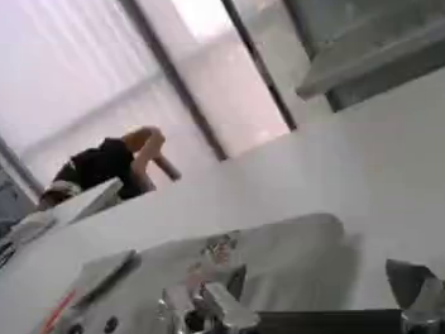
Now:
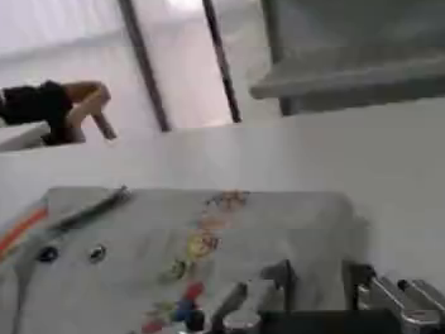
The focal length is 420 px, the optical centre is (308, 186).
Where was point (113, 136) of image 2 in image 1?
[176, 176]
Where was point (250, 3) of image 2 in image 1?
[267, 9]
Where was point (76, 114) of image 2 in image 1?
[138, 164]
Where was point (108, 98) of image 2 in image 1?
[162, 139]
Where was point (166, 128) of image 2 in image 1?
[223, 156]
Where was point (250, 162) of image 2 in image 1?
[334, 163]
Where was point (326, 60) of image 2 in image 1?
[363, 39]
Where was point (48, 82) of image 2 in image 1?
[107, 141]
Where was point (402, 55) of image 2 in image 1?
[443, 9]
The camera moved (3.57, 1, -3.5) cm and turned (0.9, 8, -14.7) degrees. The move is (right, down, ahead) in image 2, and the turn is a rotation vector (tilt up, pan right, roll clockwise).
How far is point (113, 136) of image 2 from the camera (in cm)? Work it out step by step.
In image 1: (176, 176)
Lens distortion: small
Without the rotation = (176, 176) rotated by (-0.9, -8, 14.7) degrees = (116, 139)
Disparity in x = 116 - 113 = 3 px, too small to triangulate
Depth ≈ 169.7 cm
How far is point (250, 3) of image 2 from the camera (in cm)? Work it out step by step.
In image 1: (267, 9)
Lens distortion: small
Without the rotation = (267, 9) rotated by (-0.9, -8, 14.7) degrees = (254, 2)
Disparity in x = 254 - 250 = 4 px, too small to triangulate
Depth ≈ 157.9 cm
